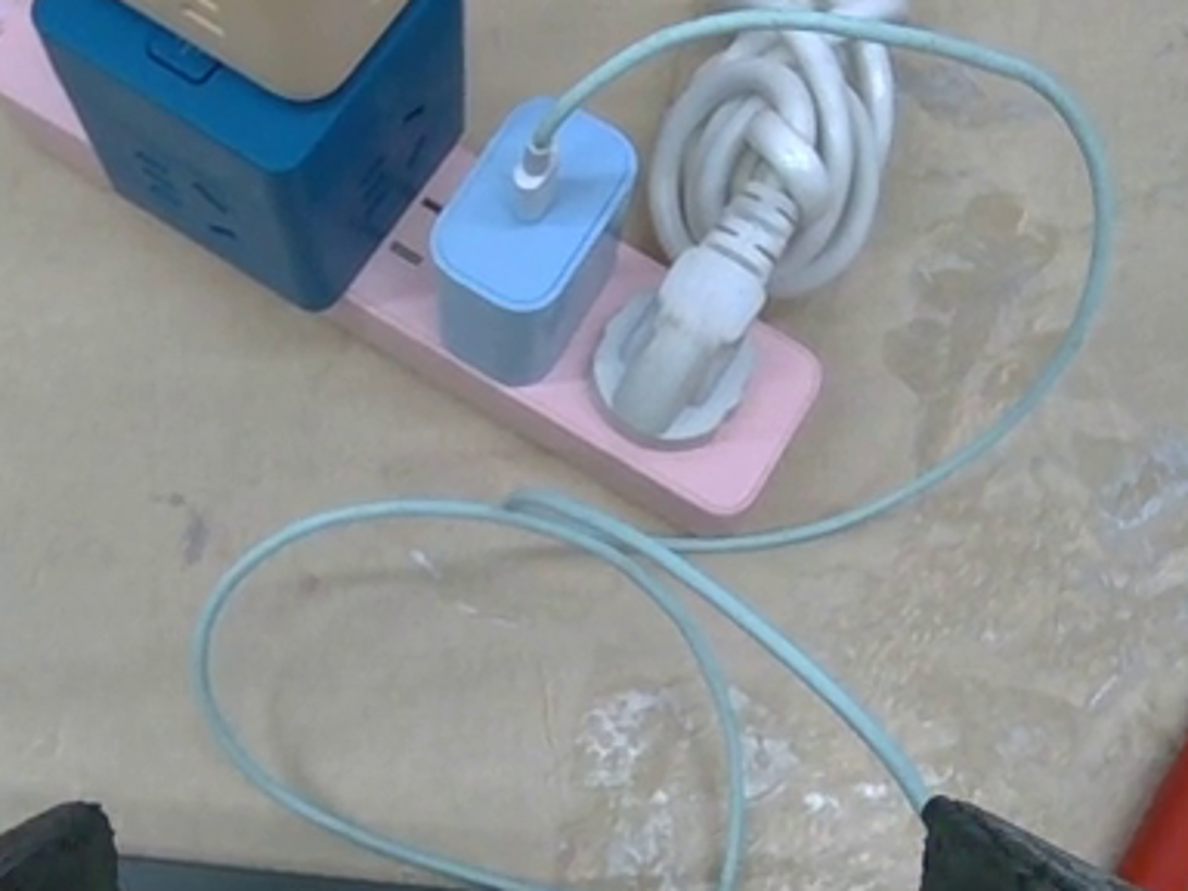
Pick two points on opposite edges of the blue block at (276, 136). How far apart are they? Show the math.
Physical size: about 7.6 cm
Endpoints: (92, 142), (463, 130)
Size in the image = sqrt((463 - 92)^2 + (142 - 130)^2) = 371 px
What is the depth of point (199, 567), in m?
0.307
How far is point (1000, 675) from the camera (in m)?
0.308
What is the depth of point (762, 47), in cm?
29.2
